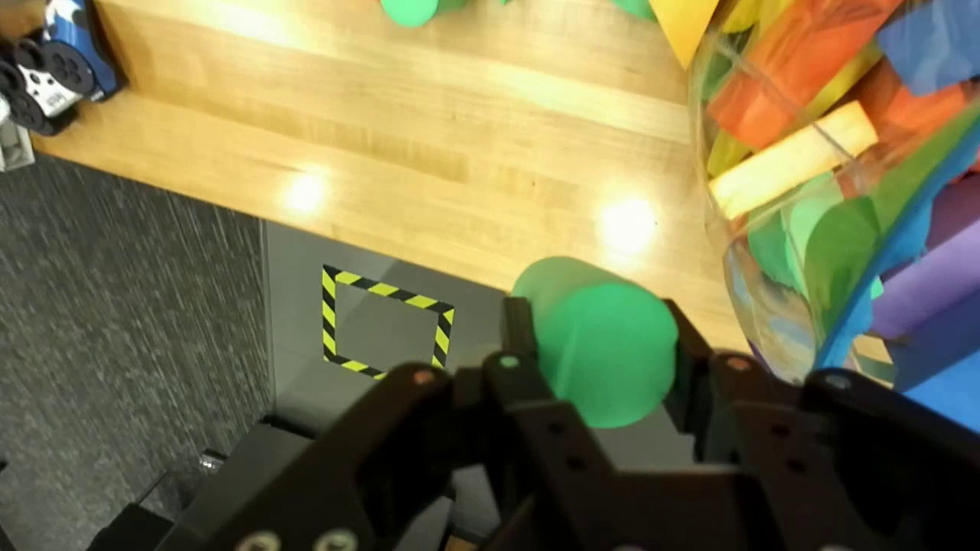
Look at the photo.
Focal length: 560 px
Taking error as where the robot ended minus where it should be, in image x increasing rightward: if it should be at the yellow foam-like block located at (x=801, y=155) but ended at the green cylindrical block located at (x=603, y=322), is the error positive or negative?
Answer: negative
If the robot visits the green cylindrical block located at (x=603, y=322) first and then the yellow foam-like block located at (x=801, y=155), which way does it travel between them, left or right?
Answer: right
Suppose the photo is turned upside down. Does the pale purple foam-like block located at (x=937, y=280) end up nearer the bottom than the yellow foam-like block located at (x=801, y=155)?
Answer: no
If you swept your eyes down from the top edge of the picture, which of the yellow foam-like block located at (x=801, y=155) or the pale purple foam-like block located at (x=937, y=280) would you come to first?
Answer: the yellow foam-like block
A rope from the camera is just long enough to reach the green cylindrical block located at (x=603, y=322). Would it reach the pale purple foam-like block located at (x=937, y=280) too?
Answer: no
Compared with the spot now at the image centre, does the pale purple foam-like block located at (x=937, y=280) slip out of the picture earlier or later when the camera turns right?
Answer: later
